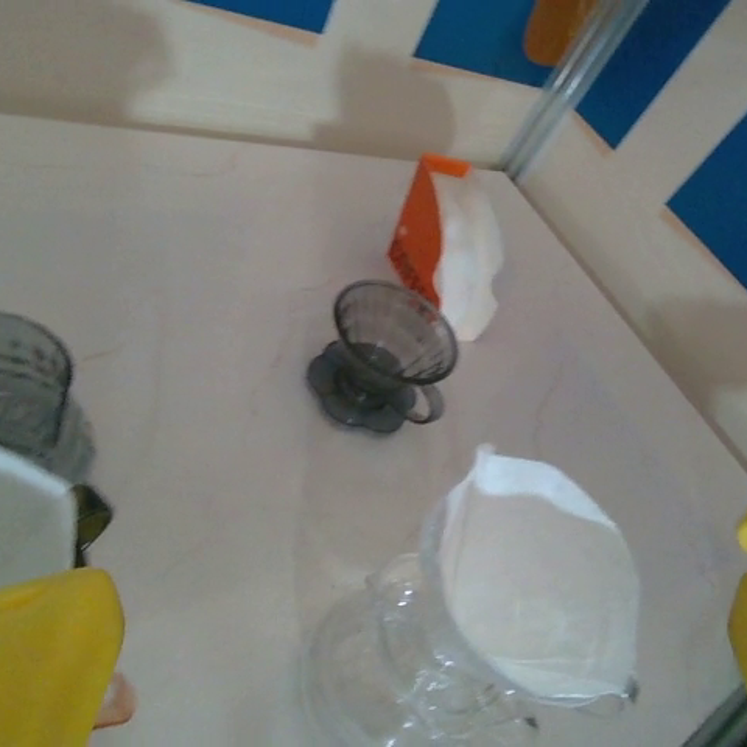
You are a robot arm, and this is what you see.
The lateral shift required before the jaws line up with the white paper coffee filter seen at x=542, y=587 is 5.3cm to the right.
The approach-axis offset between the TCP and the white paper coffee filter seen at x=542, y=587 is 13.5cm.
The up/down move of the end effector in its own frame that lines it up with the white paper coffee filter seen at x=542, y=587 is 13.2cm down.
